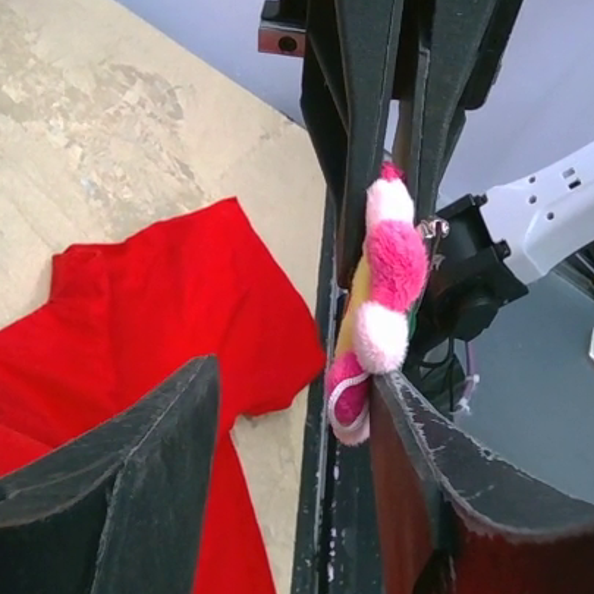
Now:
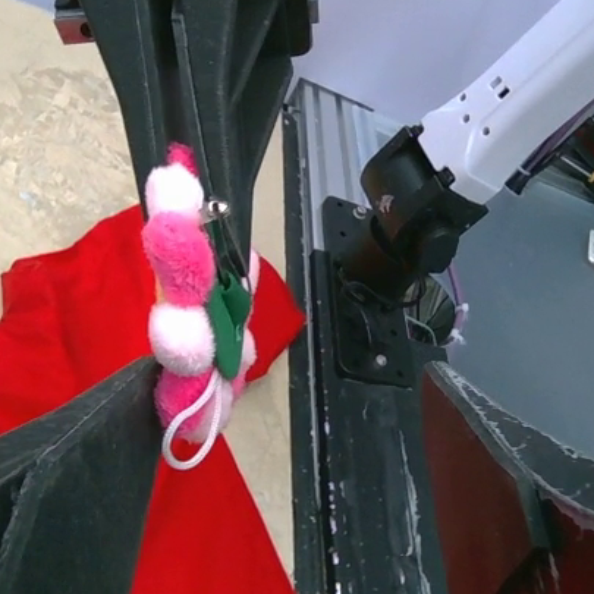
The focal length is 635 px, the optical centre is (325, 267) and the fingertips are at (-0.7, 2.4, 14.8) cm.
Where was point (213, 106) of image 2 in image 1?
[436, 136]
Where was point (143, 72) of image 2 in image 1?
[380, 92]
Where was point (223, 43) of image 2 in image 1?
[459, 82]
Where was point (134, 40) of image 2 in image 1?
[381, 62]
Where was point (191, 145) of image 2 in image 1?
[406, 166]
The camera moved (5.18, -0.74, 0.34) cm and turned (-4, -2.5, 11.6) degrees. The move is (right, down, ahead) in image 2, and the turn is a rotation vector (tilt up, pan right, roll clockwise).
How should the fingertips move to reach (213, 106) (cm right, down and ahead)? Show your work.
Match in image 1: (436, 136)
Lens distortion: small
With the camera's turn undone = (436, 136) rotated by (4, 2.5, -11.6) degrees = (433, 65)
Disparity in x = 433 - 213 = 220 px
Pixels from centre = 433 - 325 = 108 px
Depth = (focal length * move right - pixels from centre * move ahead) / disparity = (635 * 5.18 - 108 * 0.34) / 220 = (3289.3 - 36.72) / 220 = 3252.58 / 220 = 14.8 cm
Right of the camera = (x - centre x) * depth / focal length = (213 - 325) * 14.8 / 635 = -2.6 cm
Down from the camera = (y - centre y) * depth / focal length = (106 - 267) * 14.8 / 635 = -3.8 cm
Offset = (right, down, depth) - fingertips = (-2.6, -3.8, 14.8) - (-0.7, 2.4, 14.8) = (-1.9, -6.2, 0.0) cm
Between the fingers? no
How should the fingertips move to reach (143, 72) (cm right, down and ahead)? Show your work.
Match in image 1: (380, 92)
Lens distortion: small
With the camera's turn undone = (380, 92) rotated by (4, 2.5, -11.6) degrees = (368, 32)
Disparity in x = 368 - 143 = 225 px
Pixels from centre = 368 - 325 = 43 px
Depth = (focal length * move right - pixels from centre * move ahead) / disparity = (635 * 5.18 - 43 * 0.34) / 225 = (3289.3 - 14.62) / 225 = 3274.68 / 225 = 14.6 cm
Right of the camera = (x - centre x) * depth / focal length = (143 - 325) * 14.6 / 635 = -4.2 cm
Down from the camera = (y - centre y) * depth / focal length = (72 - 267) * 14.6 / 635 = -4.5 cm
Offset = (right, down, depth) - fingertips = (-4.2, -4.5, 14.6) - (-0.7, 2.4, 14.8) = (-3.5, -6.9, -0.2) cm
Between the fingers? no
